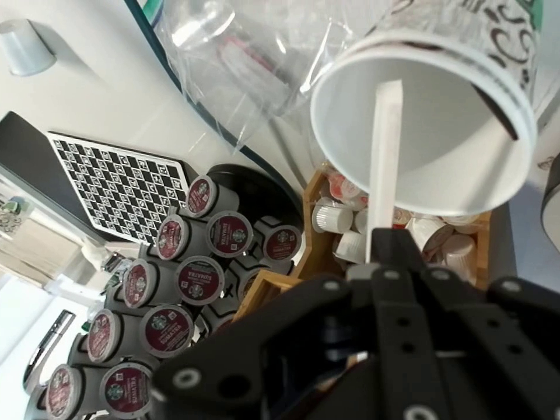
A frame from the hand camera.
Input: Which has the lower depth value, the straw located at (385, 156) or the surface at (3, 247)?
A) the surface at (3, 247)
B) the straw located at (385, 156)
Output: B
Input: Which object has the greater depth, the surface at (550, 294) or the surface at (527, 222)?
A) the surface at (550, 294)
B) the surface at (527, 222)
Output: B
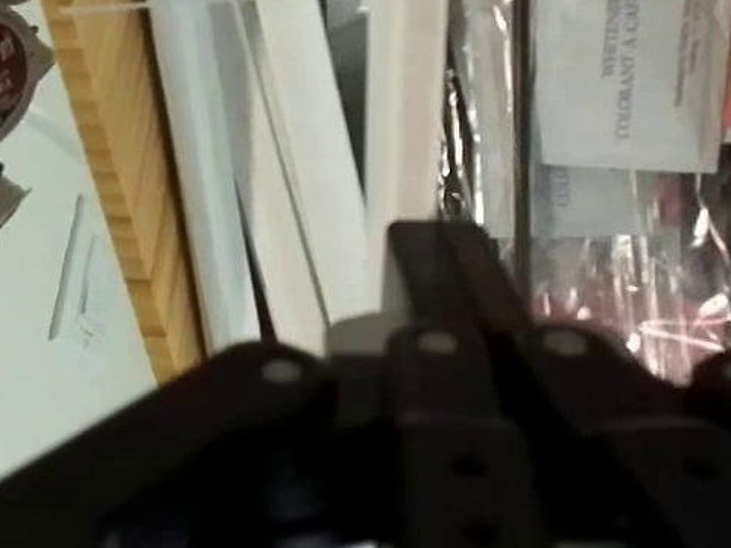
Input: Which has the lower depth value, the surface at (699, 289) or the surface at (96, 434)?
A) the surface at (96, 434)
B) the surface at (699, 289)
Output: A
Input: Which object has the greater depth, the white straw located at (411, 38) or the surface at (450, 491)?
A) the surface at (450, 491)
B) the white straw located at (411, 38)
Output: B
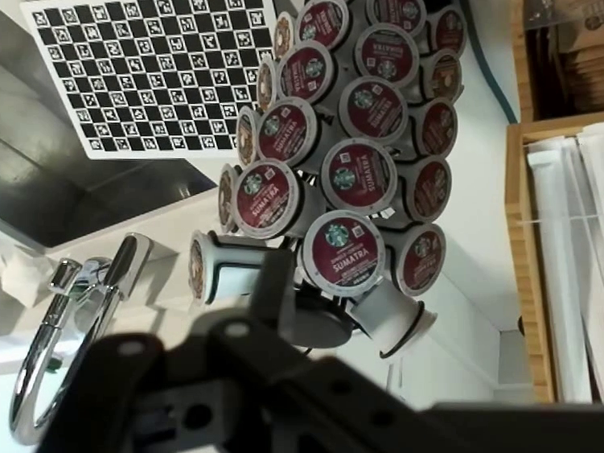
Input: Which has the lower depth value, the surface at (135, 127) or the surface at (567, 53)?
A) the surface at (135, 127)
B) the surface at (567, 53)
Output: B
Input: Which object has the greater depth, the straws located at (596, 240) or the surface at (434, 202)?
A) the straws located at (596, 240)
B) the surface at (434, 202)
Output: B
